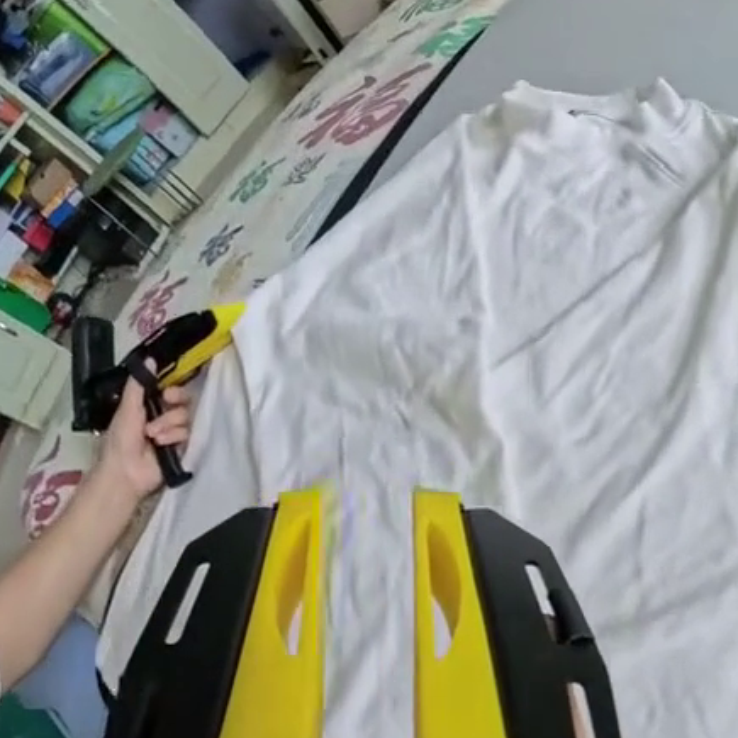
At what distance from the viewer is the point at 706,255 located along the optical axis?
35.1 cm

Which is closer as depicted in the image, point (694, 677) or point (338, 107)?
point (694, 677)

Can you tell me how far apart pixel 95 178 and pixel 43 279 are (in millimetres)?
883

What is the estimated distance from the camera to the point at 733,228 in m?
0.342

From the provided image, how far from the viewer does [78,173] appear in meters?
2.458

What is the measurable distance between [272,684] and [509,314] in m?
0.403

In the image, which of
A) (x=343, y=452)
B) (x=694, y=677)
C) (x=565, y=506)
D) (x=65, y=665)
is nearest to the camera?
(x=694, y=677)

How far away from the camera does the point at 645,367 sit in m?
0.334

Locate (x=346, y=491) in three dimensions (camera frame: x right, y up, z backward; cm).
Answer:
(-1.9, -10.4, -40.3)

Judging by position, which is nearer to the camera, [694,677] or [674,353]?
[694,677]

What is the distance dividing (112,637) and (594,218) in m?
0.715

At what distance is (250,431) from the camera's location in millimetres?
525

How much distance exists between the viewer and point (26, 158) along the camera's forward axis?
227.4cm

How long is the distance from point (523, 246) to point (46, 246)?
3130 millimetres

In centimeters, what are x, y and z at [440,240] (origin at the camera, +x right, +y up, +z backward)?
(7.5, 14.0, -51.6)

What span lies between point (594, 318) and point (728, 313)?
4.32 inches

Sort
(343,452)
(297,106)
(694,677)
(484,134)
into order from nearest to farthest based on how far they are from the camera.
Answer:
(694,677) < (343,452) < (484,134) < (297,106)

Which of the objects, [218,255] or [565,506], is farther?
[218,255]

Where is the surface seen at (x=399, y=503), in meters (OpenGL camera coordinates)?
(0.025, -0.105, -0.369)

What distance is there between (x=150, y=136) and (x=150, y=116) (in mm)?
129

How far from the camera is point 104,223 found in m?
2.617

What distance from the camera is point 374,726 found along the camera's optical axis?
0.919ft

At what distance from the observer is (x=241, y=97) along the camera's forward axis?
2978 millimetres
